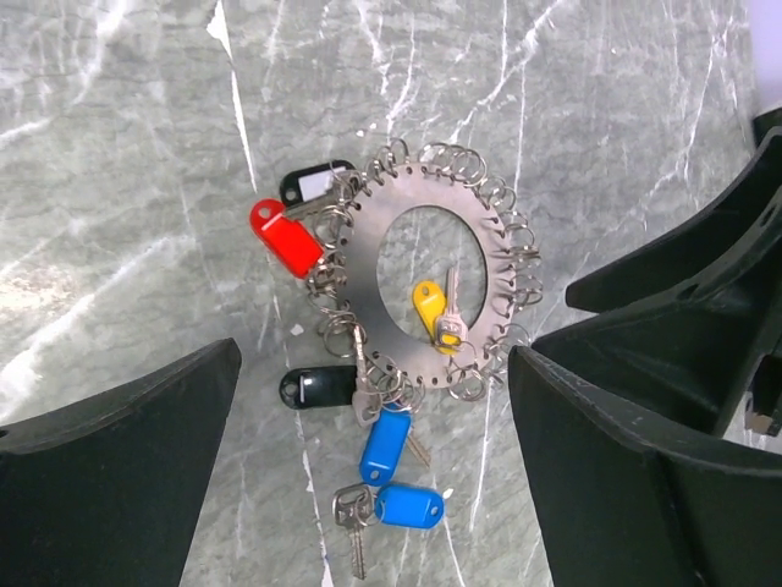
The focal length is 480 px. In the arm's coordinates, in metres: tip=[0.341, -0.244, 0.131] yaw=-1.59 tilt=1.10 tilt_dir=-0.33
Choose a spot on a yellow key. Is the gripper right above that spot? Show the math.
Yellow key: pixel (430, 300)
Where the gripper would land: (263, 353)
Offset right in the image ~ 0.100 m
Offset up in the image ~ 0.035 m
Image right, in the arm's axes = (cos(yaw), sin(yaw)) = (cos(-1.59), sin(-1.59)) = (-0.019, -1.000)
Image up, in the arm's axes = (-sin(yaw), cos(yaw)) = (1.000, -0.019)
Move = offset right * image right + offset up * image up = 0.100 * (-0.019, -1.000) + 0.035 * (1.000, -0.019) = (0.033, -0.101) m
Target = tip + move = (0.341, -0.244) + (0.033, -0.101) = (0.374, -0.345) m
Distance to move = sqrt(0.033**2 + (-0.101)**2) = 0.106 m
Lined up (within 0.02 m)? 0.106 >= 0.02, so no
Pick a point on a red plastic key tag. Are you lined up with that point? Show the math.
Red plastic key tag: pixel (297, 250)
Where the gripper would land: (263, 353)
Offset right in the image ~ 0.013 m
Offset up in the image ~ 0.054 m
Image right, in the arm's axes = (cos(yaw), sin(yaw)) = (cos(-1.59), sin(-1.59)) = (-0.019, -1.000)
Image up, in the arm's axes = (-sin(yaw), cos(yaw)) = (1.000, -0.019)
Move = offset right * image right + offset up * image up = 0.013 * (-0.019, -1.000) + 0.054 * (1.000, -0.019) = (0.054, -0.014) m
Target = tip + move = (0.341, -0.244) + (0.054, -0.014) = (0.395, -0.258) m
Distance to move = sqrt(0.054**2 + (-0.014)**2) = 0.056 m
Lined up (within 0.02 m)? 0.056 >= 0.02, so no
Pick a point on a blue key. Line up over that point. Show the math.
Blue key: pixel (406, 506)
Where the gripper would land: (263, 353)
Offset right in the image ~ 0.087 m
Offset up in the image ~ -0.087 m
Image right, in the arm's axes = (cos(yaw), sin(yaw)) = (cos(-1.59), sin(-1.59)) = (-0.019, -1.000)
Image up, in the arm's axes = (-sin(yaw), cos(yaw)) = (1.000, -0.019)
Move = offset right * image right + offset up * image up = 0.087 * (-0.019, -1.000) + (-0.087) * (1.000, -0.019) = (-0.089, -0.085) m
Target = tip + move = (0.341, -0.244) + (-0.089, -0.085) = (0.252, -0.329) m
Distance to move = sqrt((-0.089)**2 + (-0.085)**2) = 0.123 m
Lined up already (within 0.02 m)? 0.123 >= 0.02, so no
